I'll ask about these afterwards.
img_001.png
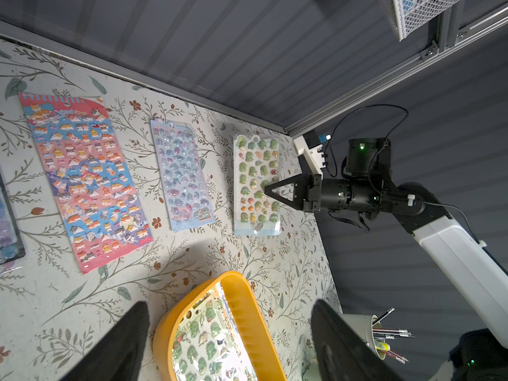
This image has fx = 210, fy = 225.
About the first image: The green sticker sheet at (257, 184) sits 0.443 meters from the camera.
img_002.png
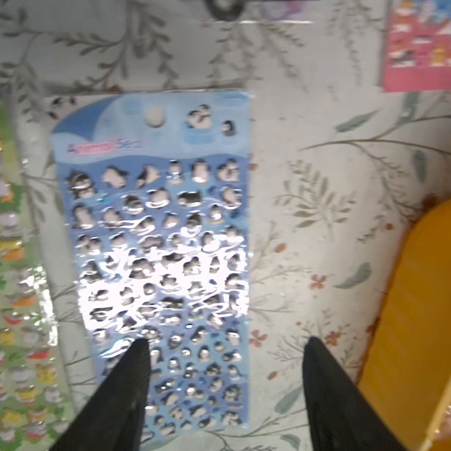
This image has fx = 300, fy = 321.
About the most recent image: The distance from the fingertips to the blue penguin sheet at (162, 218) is 0.083 meters.
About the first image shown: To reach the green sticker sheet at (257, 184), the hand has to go right.
